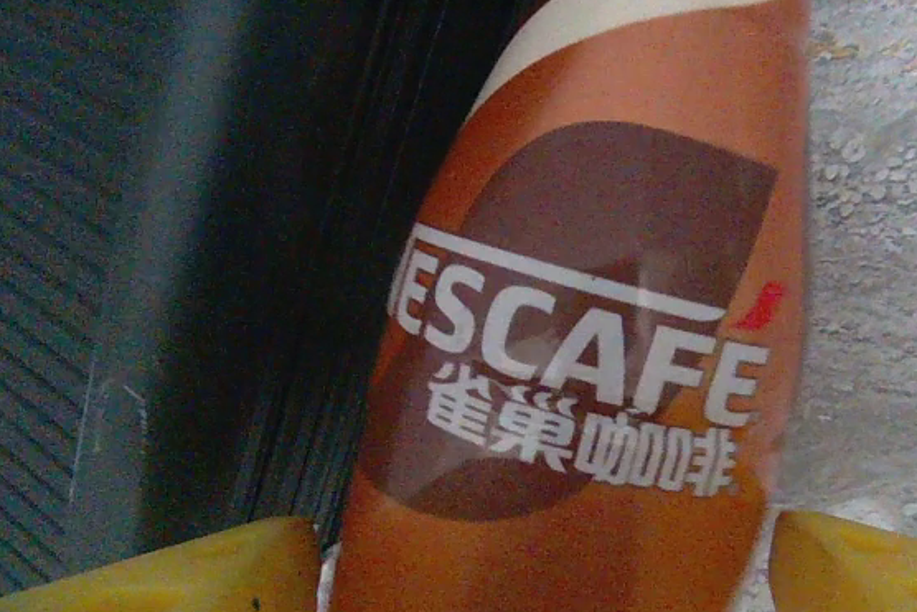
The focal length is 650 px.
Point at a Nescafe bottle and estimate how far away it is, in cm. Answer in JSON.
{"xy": [591, 406], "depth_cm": 7.2}
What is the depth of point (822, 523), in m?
0.083
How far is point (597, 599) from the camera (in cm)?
7.6
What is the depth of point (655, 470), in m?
0.075
